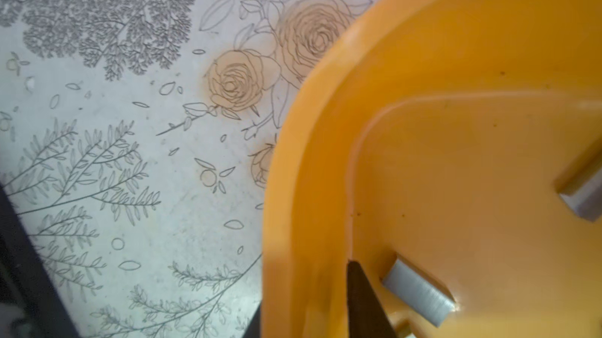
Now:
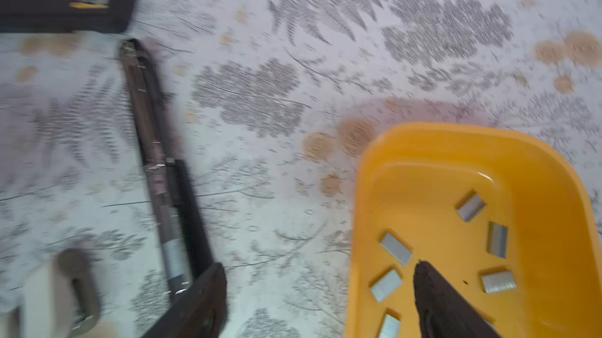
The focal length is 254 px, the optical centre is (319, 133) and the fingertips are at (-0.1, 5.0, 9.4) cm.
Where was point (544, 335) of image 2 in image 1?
out of view
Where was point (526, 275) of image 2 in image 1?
out of view
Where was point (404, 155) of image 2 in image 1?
[431, 83]
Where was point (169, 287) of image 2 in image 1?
out of view
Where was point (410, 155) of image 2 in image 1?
[447, 81]
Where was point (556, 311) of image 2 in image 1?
out of view
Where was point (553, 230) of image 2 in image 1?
out of view
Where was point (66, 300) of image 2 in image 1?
out of view
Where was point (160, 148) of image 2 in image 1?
out of view
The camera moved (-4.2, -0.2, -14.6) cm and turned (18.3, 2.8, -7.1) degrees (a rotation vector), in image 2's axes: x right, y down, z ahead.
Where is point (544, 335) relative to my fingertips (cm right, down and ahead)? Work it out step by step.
Match in image 1: out of view, so can't triangulate
Depth: about 19.6 cm
Right of the camera: about 17.4 cm
Down from the camera: about 14.7 cm
Offset = (right, down, depth) - fingertips = (17.4, 14.7, 19.6) - (-0.1, 5.0, 9.4) = (17.5, 9.7, 10.2) cm
Between the fingers? no
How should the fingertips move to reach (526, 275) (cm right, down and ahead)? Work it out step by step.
Match in image 1: out of view, so can't triangulate
Depth: about 21.5 cm
Right of the camera: about 17.6 cm
Down from the camera: about 11.3 cm
Offset = (right, down, depth) - fingertips = (17.6, 11.3, 21.5) - (-0.1, 5.0, 9.4) = (17.7, 6.3, 12.1) cm
Between the fingers? no
